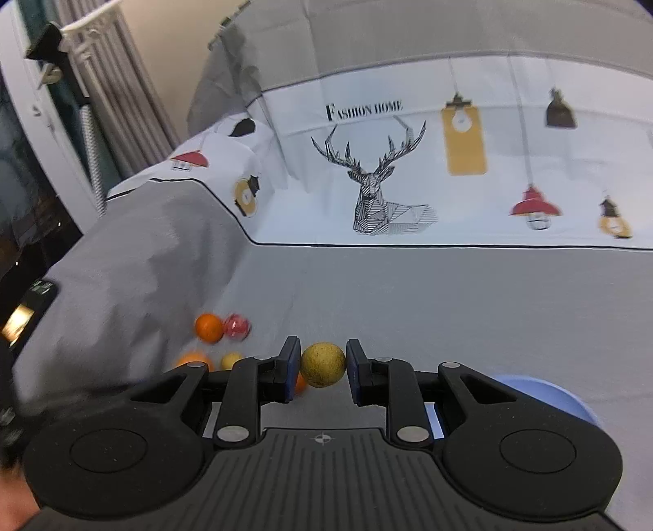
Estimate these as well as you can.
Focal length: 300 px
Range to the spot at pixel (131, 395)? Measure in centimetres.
Depth: 6.6 centimetres.
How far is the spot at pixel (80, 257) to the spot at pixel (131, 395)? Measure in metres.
They're about 0.328 metres apart.
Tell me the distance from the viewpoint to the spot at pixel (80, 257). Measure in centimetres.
The depth is 28.3 centimetres.
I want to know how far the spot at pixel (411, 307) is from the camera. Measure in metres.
That's 0.325 metres.
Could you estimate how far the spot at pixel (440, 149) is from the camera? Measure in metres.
The spot at pixel (440, 149) sits about 0.415 metres away.
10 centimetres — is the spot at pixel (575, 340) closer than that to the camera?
No
